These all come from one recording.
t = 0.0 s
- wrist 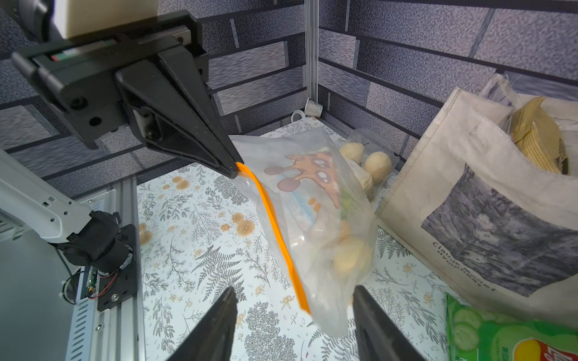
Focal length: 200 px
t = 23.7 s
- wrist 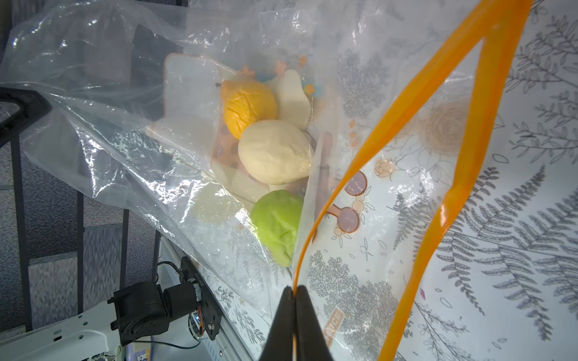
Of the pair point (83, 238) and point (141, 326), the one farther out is point (83, 238).
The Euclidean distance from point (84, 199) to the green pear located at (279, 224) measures 60.7 cm.
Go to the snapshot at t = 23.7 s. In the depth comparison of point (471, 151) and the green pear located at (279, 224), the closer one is point (471, 151).
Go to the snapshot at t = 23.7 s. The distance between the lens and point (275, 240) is 20.0 cm.
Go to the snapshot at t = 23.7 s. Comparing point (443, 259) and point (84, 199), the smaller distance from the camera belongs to point (443, 259).
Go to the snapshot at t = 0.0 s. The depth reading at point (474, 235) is 31.1 cm.
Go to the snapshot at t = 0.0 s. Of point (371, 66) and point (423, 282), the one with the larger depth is point (371, 66).
